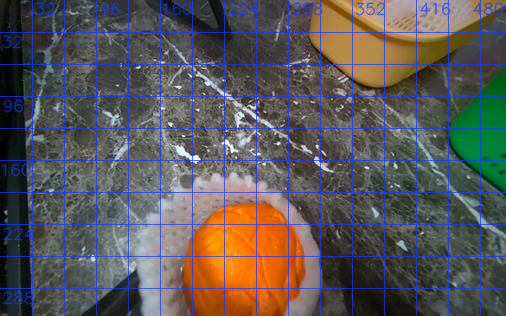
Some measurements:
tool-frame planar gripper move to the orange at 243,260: 0.4 cm to the left and 1.6 cm up
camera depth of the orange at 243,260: 7.9 cm
